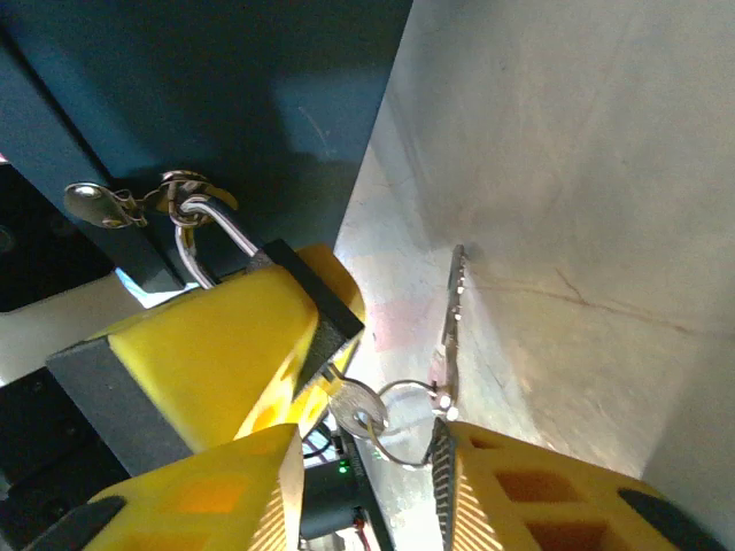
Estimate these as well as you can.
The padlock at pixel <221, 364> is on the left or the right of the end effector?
Left.
